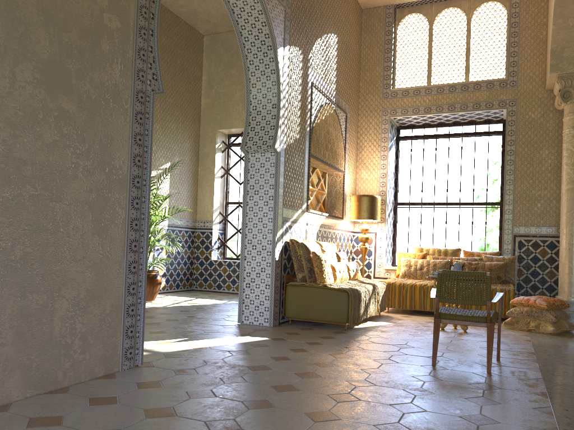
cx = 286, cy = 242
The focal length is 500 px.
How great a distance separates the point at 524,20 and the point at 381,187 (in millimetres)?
5139

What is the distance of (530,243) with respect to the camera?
11643 millimetres

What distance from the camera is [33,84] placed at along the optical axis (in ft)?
14.0

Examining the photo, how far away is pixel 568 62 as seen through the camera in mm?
10457

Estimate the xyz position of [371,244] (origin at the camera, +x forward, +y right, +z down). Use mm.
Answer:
(13168, 2253, 60)

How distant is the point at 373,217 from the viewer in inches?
477

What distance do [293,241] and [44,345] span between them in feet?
17.9

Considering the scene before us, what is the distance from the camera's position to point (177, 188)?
14531 millimetres

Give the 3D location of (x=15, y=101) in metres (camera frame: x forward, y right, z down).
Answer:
(4.12, -2.25, -1.17)

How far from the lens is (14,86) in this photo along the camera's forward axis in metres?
4.11

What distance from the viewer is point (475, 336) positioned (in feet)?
28.4

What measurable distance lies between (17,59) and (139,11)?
1.78 m

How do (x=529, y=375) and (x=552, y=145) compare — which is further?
(x=552, y=145)

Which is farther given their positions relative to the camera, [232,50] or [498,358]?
[232,50]

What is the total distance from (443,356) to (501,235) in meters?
7.08

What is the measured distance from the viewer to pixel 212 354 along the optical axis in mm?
6379

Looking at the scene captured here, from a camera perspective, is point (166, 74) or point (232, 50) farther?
point (232, 50)

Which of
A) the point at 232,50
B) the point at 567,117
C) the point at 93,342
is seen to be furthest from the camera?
the point at 232,50

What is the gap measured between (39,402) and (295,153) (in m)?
6.55

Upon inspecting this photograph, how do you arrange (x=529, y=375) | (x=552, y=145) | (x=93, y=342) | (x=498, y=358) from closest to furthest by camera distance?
(x=93, y=342), (x=529, y=375), (x=498, y=358), (x=552, y=145)

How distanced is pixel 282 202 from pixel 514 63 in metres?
7.16

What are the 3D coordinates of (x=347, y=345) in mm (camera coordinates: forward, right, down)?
(7368, 903, 1523)

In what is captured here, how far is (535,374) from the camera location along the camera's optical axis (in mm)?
5927
